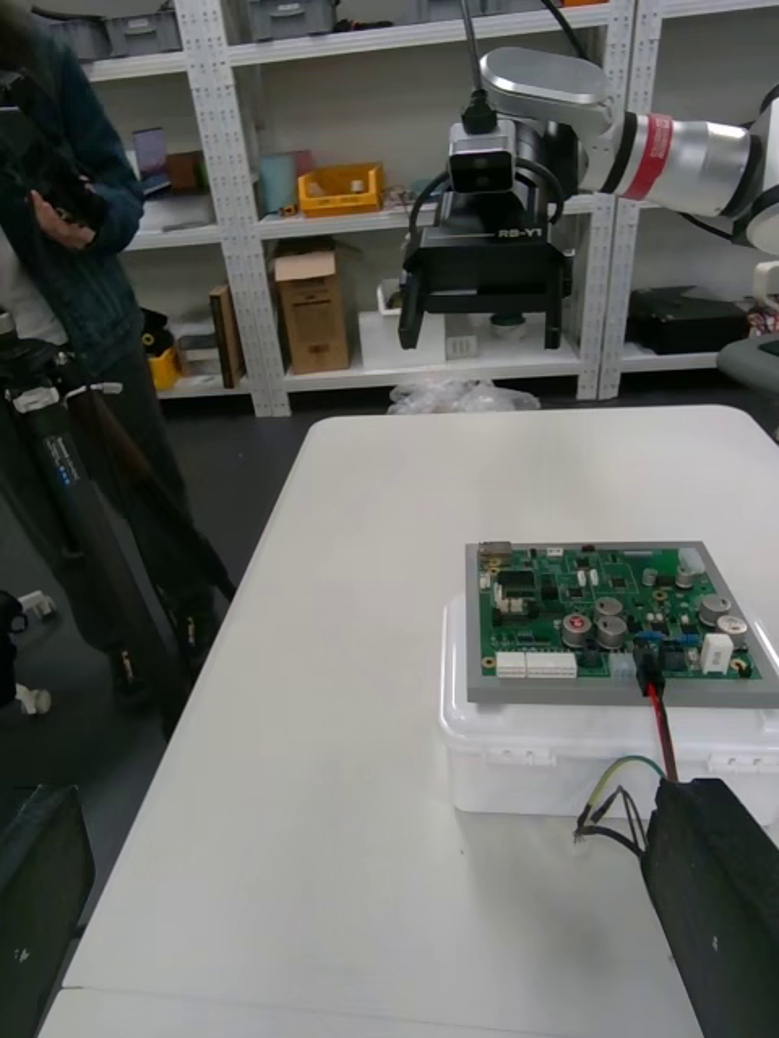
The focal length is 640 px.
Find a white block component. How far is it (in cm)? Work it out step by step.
Location: (714, 654)
Edges: (717, 633), (717, 672)
Apparent span = 672 - 633 = 39 px
Real span ~ 2.6 cm
Distance = focal length * real span / apparent span = 640 * 2.6 / 39 = 42.7 cm
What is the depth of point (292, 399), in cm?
300.1
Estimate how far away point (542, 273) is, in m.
0.446
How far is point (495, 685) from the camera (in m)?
0.415
